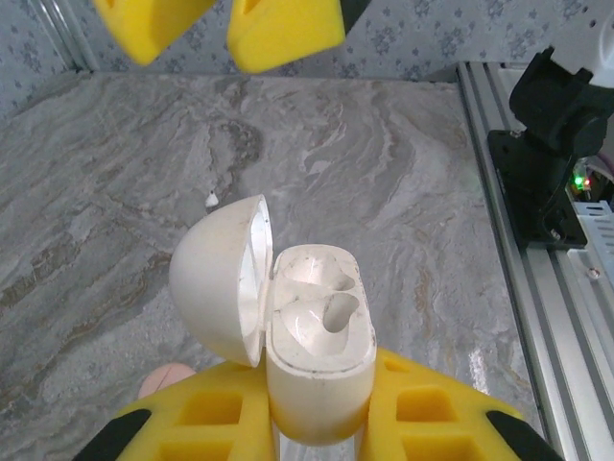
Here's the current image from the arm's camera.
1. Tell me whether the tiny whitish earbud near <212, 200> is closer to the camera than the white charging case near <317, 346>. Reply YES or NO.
NO.
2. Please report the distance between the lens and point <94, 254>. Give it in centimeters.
Looks like 41.1 cm.
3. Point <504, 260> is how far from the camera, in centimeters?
Close to 39.6 cm.
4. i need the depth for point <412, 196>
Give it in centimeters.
That's 45.3 cm.
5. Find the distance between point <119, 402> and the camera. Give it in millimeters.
Close to 309 mm.
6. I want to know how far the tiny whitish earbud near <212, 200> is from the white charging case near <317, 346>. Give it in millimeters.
That's roughly 410 mm.
